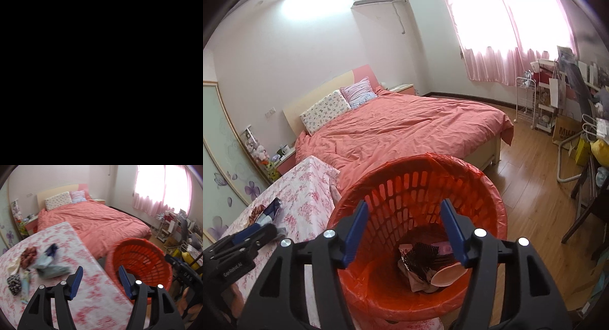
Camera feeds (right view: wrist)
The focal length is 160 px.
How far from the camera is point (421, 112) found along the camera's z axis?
3.731ft

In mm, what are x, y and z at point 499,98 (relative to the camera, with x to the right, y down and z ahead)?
(1413, -1009, 1879)

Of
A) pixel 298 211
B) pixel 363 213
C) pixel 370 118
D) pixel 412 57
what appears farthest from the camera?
pixel 412 57

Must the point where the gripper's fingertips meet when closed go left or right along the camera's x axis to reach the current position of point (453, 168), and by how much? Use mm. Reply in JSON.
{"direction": "right", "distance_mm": 83}

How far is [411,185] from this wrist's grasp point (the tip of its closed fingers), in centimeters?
20.7

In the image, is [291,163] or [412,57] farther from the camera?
[412,57]

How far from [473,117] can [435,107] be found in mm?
380

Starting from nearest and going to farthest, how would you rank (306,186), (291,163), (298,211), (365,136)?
(298,211) → (306,186) → (365,136) → (291,163)

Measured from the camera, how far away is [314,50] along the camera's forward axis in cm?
151.3

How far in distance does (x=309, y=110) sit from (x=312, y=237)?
207.0cm

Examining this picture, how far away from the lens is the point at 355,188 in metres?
0.29

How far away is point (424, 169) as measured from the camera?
302 millimetres

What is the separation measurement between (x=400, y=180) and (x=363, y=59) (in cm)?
249.6

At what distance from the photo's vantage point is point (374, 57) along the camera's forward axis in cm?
208.1

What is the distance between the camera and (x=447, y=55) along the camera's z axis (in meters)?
2.09

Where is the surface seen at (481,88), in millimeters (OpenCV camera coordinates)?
(1203, -1211, 2017)

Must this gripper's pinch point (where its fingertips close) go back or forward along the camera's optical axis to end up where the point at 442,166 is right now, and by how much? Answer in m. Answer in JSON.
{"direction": "forward", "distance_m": 0.145}

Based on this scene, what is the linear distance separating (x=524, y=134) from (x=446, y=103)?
96.5 centimetres

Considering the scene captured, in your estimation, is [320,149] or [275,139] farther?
[275,139]

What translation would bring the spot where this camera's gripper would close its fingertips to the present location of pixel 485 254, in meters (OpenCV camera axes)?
(0.036, 0.005, -0.073)

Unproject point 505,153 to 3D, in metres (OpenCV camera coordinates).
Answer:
(0.908, -0.113, 1.201)

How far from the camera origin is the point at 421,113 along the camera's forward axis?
1095mm

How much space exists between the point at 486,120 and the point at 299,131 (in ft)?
7.32

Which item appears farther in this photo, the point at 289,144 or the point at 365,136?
the point at 289,144

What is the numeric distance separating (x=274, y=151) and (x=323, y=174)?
6.967ft

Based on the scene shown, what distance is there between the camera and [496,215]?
0.17 m

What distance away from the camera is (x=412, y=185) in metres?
0.34
